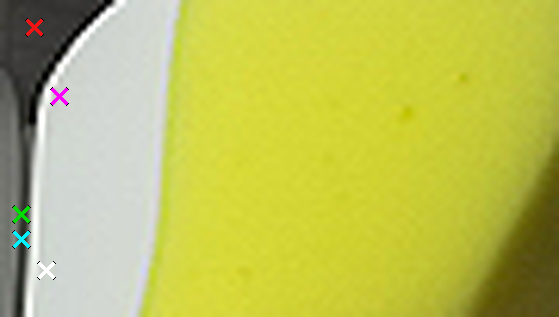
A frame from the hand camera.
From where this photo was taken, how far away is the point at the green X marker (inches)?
19.1
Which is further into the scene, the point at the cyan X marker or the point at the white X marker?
point at the cyan X marker
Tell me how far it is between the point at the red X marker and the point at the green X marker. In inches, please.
10.8
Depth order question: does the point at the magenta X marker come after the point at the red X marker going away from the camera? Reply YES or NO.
NO
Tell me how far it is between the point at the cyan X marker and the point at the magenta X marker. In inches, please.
6.3
